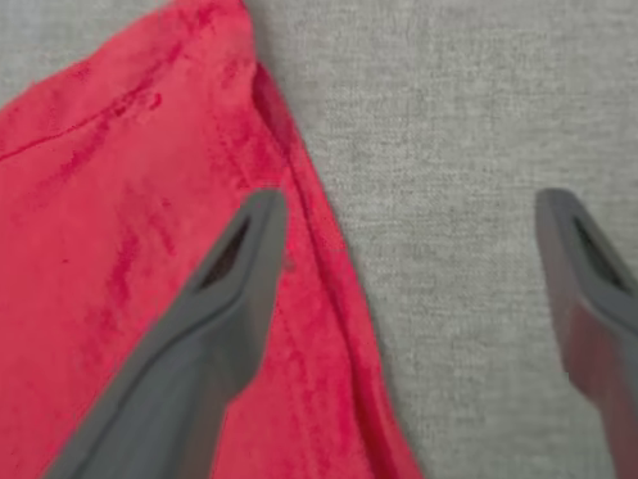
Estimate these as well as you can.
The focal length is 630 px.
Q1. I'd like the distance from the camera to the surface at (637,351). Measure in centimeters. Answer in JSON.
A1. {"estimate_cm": 7.2}

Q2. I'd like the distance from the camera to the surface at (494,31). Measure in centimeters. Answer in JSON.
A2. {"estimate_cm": 15.9}

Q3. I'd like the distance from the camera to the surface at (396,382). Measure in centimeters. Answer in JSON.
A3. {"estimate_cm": 15.6}

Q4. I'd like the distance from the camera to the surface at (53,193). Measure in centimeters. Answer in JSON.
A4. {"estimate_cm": 18.9}

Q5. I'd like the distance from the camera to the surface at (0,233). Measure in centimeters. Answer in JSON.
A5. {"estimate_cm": 19.4}

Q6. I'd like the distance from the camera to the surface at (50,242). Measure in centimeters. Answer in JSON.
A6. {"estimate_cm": 18.7}

